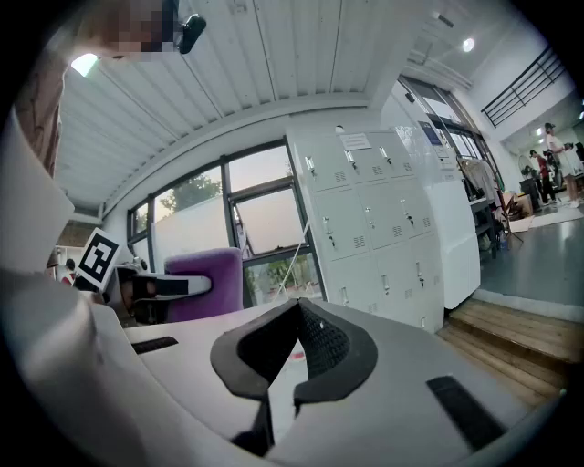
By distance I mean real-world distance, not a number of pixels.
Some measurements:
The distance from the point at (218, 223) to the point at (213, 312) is one hundred seventy-six centimetres.
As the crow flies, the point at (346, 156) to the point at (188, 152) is two hundred three centimetres.
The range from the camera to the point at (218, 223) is one hundred sixty-seven centimetres.
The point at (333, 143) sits ninety centimetres from the camera.
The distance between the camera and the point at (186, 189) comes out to one hundred seventy-eight centimetres.
